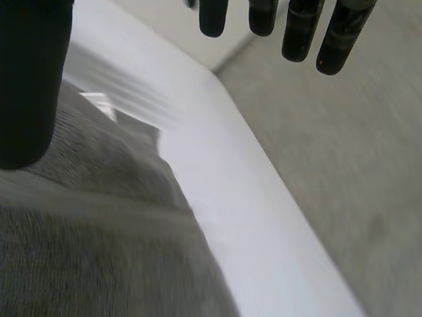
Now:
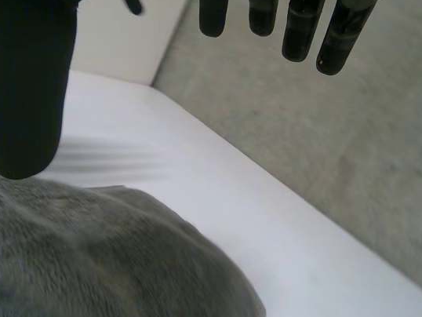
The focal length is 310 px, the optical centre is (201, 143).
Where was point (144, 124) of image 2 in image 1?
[196, 103]
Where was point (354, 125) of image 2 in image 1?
[403, 188]
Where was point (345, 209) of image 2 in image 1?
[358, 269]
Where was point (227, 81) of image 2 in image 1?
[288, 96]
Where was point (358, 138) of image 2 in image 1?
[402, 203]
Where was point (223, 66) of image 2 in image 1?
[291, 80]
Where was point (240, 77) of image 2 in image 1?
[304, 96]
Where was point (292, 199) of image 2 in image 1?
[308, 235]
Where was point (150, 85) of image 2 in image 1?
[213, 72]
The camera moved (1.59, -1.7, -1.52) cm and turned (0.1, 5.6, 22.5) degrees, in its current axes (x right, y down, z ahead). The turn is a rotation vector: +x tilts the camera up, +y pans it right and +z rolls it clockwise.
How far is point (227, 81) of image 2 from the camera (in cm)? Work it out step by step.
Match in image 1: (288, 96)
Lens distortion: small
With the camera's turn undone = (288, 96) rotated by (-0.1, -5.6, -22.5) degrees = (233, 74)
Shift in y = 74 - 81 = -7 px, too small to triangulate
Estimated depth ≈ 79.8 cm
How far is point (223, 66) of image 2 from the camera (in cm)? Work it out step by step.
Match in image 1: (291, 80)
Lens distortion: small
With the camera's turn undone = (291, 80) rotated by (-0.1, -5.6, -22.5) degrees = (230, 58)
Shift in y = 58 - 66 = -8 px, too small to triangulate
Estimated depth ≈ 80.6 cm
